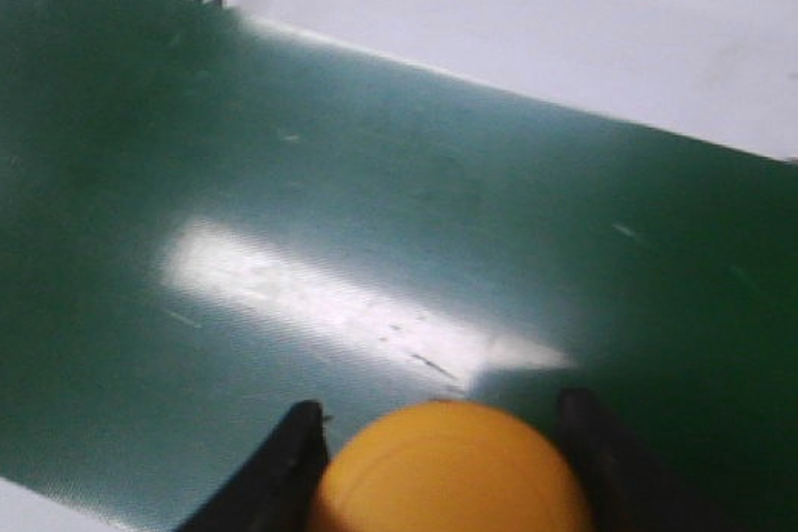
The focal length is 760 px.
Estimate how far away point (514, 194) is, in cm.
20.7
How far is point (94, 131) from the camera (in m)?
0.228
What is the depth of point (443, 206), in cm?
21.0
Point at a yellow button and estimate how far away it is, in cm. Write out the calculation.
Location: (451, 528)
Edges: (309, 518), (589, 518)
Span in pixels = 589 − 309 = 280 px
True span ≈ 3.4 cm
Distance = focal length × true span / span in pixels = 760 × 3.4 / 280 = 9.2 cm
